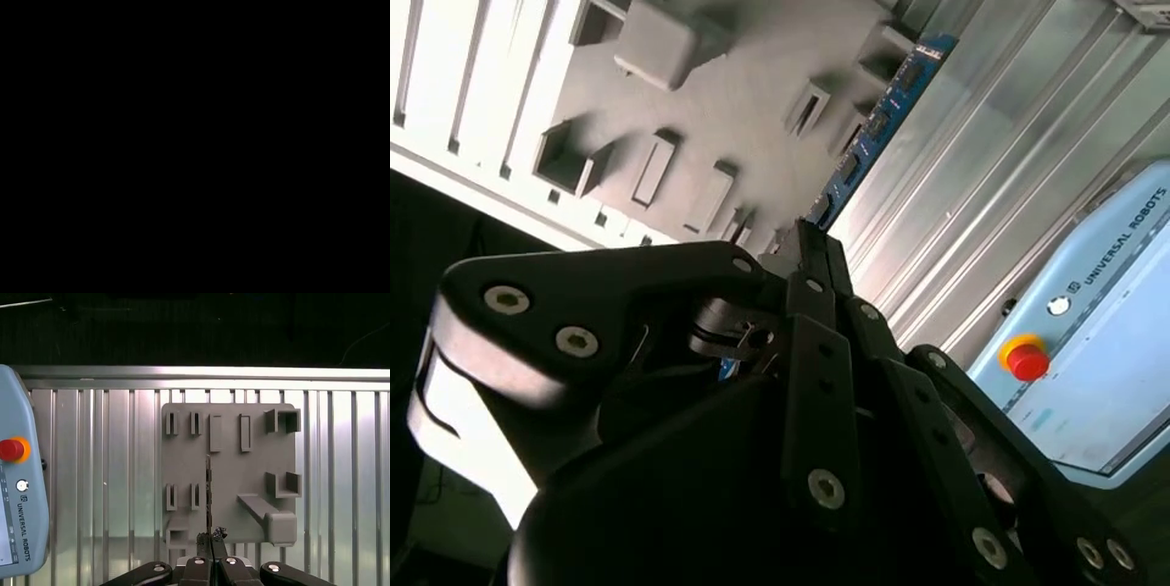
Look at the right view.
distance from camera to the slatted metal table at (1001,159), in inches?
Maybe 14.1 in.
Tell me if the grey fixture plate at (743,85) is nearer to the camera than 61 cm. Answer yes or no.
Yes
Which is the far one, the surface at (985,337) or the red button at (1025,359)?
The surface at (985,337).
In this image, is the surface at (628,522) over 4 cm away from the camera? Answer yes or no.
Yes
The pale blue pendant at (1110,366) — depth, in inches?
Looks like 16.3 in.
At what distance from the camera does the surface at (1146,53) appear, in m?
Around 0.318 m.
